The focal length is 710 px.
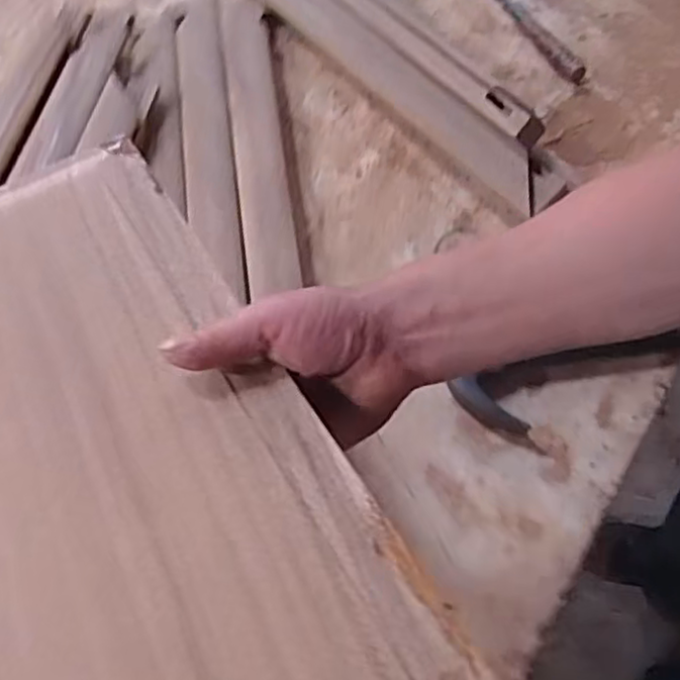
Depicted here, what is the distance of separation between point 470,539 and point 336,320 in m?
0.284

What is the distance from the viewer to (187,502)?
32.4cm

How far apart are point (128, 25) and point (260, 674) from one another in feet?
2.198

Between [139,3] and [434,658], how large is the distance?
0.754 metres

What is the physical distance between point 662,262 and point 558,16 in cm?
48.7

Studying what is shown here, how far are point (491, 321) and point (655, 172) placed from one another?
4.83 inches

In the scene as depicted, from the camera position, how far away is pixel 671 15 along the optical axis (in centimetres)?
71.4

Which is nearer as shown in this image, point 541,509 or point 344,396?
point 344,396

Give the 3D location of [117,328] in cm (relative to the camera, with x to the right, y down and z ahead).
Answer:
(-11.2, -0.7, 37.8)

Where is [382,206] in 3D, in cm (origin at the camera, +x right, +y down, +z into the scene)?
(4.2, -12.8, 67.1)

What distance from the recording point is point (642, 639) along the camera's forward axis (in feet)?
3.733

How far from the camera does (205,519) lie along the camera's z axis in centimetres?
31.9

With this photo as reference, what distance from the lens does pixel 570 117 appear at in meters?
0.684

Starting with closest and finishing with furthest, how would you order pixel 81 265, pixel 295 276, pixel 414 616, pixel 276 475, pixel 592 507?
pixel 414 616 < pixel 276 475 < pixel 81 265 < pixel 592 507 < pixel 295 276

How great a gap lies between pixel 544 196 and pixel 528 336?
271mm

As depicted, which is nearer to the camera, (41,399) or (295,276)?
(41,399)

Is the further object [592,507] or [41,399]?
[592,507]

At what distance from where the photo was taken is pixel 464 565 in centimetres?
55.4

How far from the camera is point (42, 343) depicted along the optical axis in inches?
14.94

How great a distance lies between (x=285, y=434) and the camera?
0.338 meters

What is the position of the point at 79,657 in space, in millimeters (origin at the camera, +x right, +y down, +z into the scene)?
(-99, 121, 295)

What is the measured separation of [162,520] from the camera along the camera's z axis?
32.1 centimetres

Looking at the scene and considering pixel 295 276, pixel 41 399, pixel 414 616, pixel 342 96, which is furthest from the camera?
pixel 342 96
